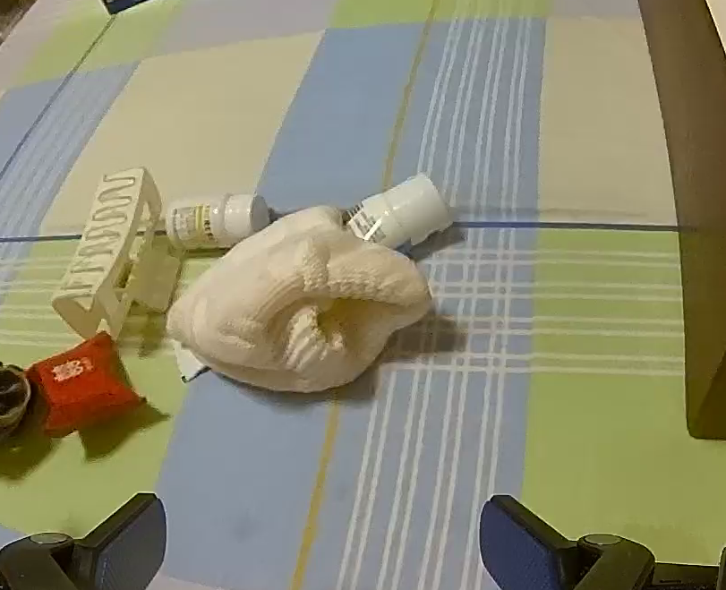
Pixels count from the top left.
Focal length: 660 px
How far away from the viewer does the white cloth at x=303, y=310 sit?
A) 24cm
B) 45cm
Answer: A)
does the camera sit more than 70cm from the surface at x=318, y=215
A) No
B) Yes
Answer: A)
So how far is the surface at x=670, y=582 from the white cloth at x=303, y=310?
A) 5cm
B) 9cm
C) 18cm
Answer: C)
